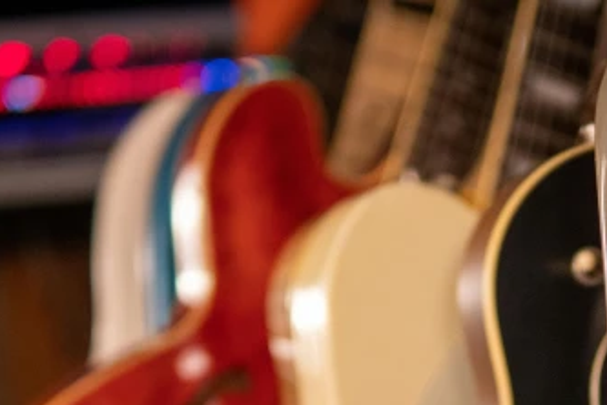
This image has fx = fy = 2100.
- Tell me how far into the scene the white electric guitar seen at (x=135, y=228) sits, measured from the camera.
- 149 centimeters.
